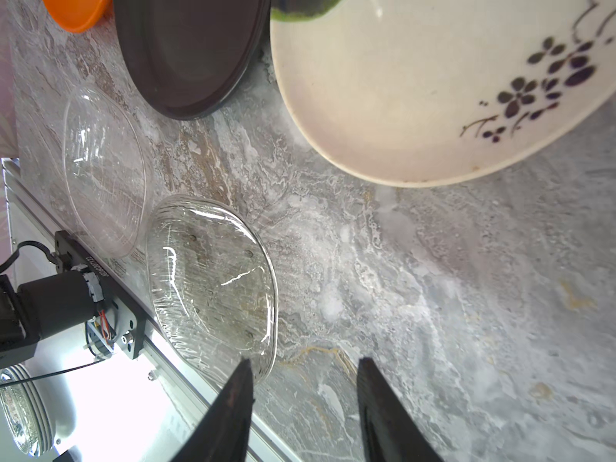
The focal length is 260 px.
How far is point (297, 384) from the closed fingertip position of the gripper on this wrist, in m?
0.125

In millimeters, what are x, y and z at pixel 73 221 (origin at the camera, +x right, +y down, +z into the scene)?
(-314, -12, 339)

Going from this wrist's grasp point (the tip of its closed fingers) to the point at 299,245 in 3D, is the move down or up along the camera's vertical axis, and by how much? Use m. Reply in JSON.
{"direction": "up", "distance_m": 0.040}

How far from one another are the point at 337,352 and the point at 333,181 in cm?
10.9

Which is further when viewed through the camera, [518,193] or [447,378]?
[447,378]

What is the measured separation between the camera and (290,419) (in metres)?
0.216

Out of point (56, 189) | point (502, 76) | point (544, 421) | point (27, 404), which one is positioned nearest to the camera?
point (502, 76)

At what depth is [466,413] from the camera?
14.9 cm

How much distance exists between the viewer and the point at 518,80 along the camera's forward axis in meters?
0.108

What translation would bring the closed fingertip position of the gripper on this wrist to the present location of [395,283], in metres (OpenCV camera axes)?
(0.053, -0.021, 0.057)

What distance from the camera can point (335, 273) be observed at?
0.558 ft

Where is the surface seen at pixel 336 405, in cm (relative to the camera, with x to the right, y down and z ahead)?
(2.1, 11.8, 19.0)

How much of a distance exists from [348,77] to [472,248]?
10.4cm

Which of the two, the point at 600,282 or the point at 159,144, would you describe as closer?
the point at 600,282

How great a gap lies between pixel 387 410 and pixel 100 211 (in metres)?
0.356

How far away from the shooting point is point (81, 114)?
0.279m

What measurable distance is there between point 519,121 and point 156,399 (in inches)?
16.22

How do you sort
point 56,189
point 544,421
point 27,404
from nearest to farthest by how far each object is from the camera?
point 544,421 < point 56,189 < point 27,404

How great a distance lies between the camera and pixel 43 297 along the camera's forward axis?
28.0cm

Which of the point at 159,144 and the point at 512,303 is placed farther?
the point at 159,144

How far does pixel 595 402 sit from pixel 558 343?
28mm

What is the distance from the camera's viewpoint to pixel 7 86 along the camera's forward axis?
0.394 metres

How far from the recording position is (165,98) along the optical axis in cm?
18.7

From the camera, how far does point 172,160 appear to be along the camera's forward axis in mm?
224

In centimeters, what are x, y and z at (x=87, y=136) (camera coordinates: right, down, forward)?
(-24.4, -9.8, 27.9)

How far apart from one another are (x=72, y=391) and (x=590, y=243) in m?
0.697

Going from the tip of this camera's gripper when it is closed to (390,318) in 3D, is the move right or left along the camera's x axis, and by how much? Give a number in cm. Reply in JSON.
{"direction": "right", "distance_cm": 5.1}
